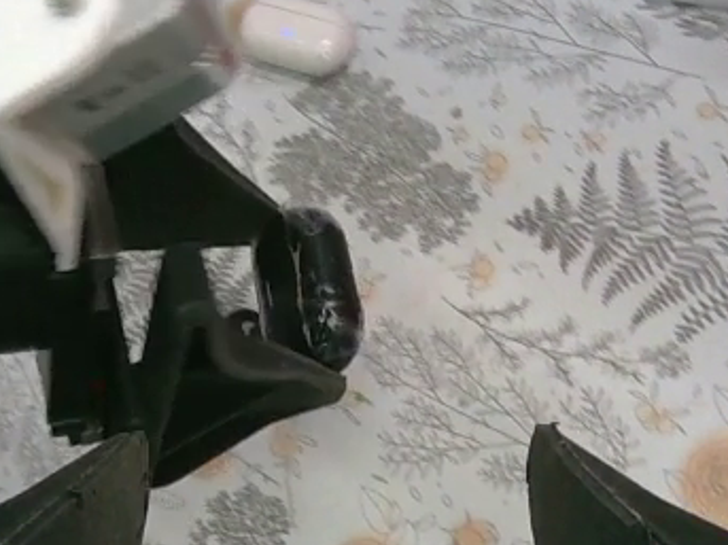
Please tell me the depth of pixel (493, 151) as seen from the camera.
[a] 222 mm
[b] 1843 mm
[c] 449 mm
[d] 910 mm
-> c
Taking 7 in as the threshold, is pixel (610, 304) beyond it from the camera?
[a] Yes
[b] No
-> a
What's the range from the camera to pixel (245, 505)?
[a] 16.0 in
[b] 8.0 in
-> a
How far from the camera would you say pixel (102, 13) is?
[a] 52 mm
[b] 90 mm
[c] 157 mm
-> c
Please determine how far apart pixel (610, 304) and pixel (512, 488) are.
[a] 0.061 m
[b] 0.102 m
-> b
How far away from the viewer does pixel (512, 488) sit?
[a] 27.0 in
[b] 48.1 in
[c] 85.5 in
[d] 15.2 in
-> d
